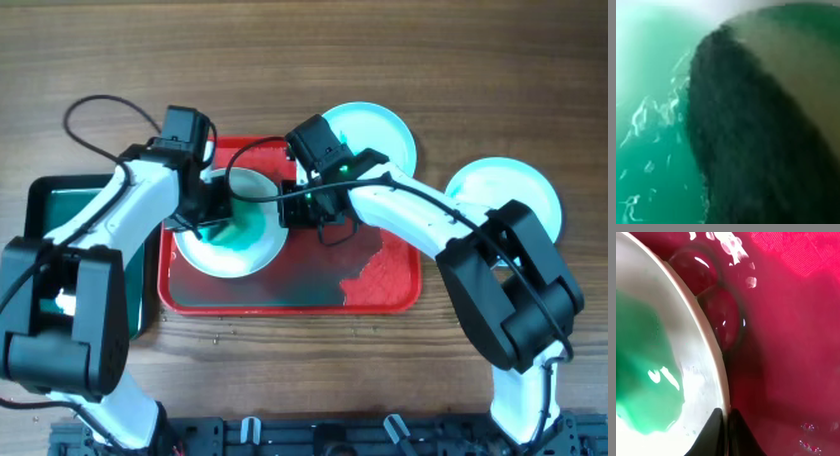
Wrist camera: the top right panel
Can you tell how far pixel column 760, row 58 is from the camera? 91 mm.
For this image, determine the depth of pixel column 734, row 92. 93 mm.
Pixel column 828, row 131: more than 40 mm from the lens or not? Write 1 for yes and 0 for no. 1
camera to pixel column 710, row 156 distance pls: 96 mm.
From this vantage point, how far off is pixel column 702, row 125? 95 mm.
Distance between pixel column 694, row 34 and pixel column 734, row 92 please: 13 mm.
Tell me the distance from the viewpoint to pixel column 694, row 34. 90 mm.
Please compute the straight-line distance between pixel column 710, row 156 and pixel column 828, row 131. 24 mm.
